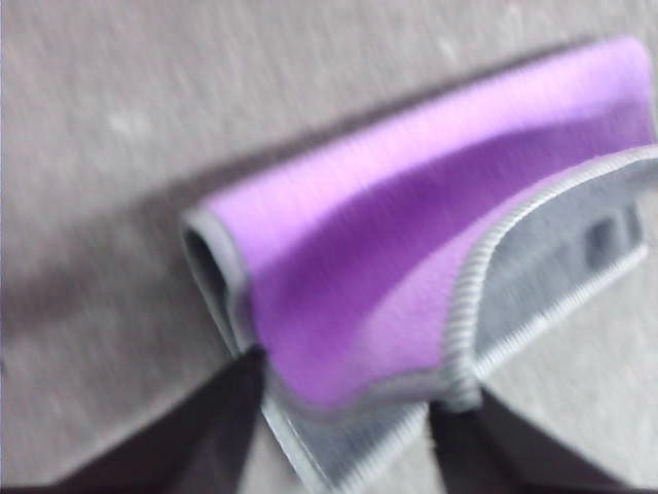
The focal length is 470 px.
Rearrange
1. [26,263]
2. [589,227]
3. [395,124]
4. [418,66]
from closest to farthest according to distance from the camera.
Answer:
[26,263], [395,124], [418,66], [589,227]

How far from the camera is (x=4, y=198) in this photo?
11.5 centimetres

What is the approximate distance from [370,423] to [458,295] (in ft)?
0.238

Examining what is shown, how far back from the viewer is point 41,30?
0.119 metres

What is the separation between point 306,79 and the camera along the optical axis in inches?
6.18

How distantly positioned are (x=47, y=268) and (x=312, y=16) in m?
0.112

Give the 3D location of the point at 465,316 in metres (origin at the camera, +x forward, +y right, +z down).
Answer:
(0.089, 0.023, 0.013)

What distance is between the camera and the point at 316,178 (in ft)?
0.443

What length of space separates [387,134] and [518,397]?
13.3 cm

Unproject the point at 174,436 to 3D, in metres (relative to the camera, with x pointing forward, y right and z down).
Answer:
(0.080, -0.029, 0.033)

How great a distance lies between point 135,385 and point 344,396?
6.0 centimetres

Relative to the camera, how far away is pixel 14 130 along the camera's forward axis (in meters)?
0.116

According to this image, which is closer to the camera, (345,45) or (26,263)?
(26,263)

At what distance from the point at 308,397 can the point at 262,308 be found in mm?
26

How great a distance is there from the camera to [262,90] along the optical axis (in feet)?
0.489

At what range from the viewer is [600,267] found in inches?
9.38

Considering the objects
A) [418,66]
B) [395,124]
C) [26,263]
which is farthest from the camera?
[418,66]

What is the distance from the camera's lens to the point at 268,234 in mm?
123

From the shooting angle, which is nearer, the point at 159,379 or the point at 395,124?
the point at 159,379

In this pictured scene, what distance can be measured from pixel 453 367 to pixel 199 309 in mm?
80

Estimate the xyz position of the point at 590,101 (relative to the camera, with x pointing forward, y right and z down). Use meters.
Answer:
(0.207, 0.109, -0.064)

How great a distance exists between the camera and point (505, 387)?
0.202m

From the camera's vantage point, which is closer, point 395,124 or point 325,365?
point 325,365
